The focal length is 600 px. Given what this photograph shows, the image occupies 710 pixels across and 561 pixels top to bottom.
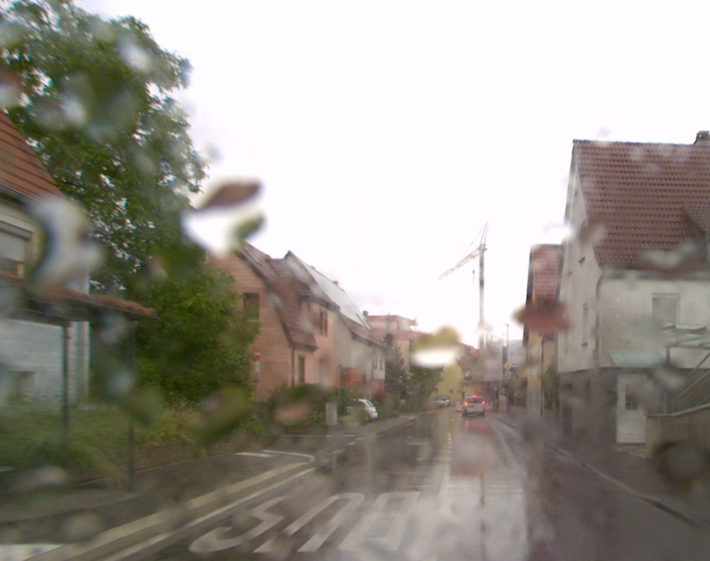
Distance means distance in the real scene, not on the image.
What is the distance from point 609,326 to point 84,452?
525 inches

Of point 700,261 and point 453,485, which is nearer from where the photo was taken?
point 453,485

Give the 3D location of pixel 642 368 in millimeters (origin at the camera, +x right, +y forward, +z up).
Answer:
(8505, 16424, -2394)

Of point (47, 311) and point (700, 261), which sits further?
point (700, 261)

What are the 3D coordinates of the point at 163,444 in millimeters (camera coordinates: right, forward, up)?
(-3743, 13010, -3321)

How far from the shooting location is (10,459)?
8.78 m

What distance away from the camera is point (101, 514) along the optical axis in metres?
7.55

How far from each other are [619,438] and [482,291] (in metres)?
62.8

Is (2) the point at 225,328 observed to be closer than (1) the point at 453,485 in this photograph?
No

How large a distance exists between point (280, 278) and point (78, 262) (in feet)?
67.6

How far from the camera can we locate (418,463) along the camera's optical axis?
69.4 metres

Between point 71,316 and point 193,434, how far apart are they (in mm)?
6572

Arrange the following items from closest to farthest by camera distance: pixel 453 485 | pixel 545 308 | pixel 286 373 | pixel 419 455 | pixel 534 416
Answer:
pixel 453 485 < pixel 286 373 < pixel 545 308 < pixel 534 416 < pixel 419 455

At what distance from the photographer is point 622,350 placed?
16.5 meters

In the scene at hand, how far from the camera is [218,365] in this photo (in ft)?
55.9

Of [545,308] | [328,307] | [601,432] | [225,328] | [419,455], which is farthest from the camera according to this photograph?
[419,455]

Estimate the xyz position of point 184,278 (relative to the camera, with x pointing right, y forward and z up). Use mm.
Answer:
(-4797, 19938, -74)

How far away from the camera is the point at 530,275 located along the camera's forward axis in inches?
1428

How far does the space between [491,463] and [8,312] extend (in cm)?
6410

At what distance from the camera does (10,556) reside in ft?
18.7

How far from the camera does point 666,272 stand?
54.3 feet

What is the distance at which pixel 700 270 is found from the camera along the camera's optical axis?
16.4m

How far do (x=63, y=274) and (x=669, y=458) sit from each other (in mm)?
12854
